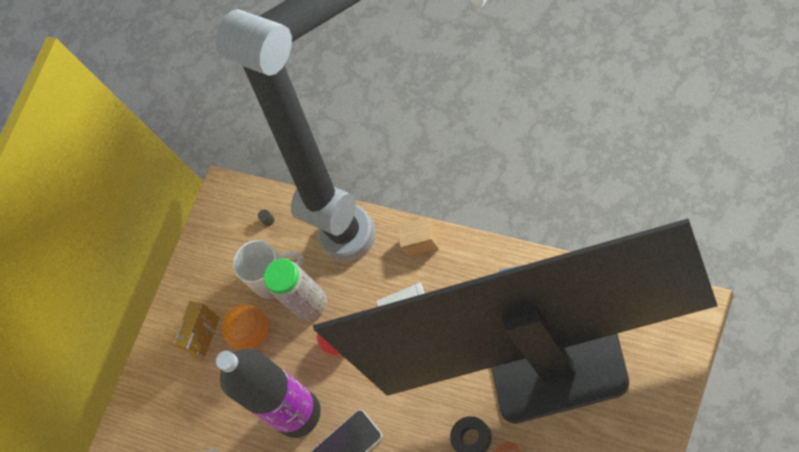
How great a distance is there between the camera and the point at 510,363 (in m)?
2.450

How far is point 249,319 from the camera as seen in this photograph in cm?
256.5

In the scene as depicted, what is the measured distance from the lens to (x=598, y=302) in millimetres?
2216

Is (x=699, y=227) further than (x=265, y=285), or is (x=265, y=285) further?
(x=699, y=227)

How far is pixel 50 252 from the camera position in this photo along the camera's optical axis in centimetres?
257.0

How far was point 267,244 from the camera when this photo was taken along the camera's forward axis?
2597 mm

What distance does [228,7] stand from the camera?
381.8cm

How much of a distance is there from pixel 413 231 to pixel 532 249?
0.212m

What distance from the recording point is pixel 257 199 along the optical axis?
2.741 meters

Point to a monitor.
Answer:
[533,323]

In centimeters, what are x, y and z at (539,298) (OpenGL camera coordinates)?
(20.8, -10.8, -216.3)

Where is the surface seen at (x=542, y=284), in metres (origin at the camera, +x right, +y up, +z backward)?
(0.208, -0.086, -2.118)

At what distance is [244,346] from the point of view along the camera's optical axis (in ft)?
8.443

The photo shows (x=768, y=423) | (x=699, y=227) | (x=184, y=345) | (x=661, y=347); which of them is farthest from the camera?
(x=699, y=227)

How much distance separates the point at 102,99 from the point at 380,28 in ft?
3.855

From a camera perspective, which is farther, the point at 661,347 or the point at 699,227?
the point at 699,227

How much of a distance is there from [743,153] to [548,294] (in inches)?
48.12

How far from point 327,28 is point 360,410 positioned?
1.449m

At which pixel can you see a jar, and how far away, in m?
[295, 289], 2.491 m
